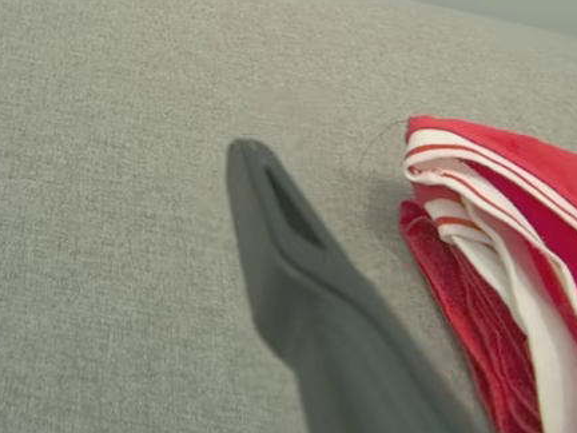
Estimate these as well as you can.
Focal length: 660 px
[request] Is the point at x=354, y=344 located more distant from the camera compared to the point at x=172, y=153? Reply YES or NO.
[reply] NO
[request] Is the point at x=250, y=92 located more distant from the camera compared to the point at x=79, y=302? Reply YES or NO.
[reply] YES
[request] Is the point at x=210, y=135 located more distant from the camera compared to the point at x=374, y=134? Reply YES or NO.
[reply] NO
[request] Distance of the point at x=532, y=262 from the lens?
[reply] 0.269 meters
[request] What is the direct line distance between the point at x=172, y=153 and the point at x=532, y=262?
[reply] 0.136 meters
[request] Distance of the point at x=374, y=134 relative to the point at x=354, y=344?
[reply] 0.277 meters
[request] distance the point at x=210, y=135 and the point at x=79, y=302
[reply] 0.110 meters
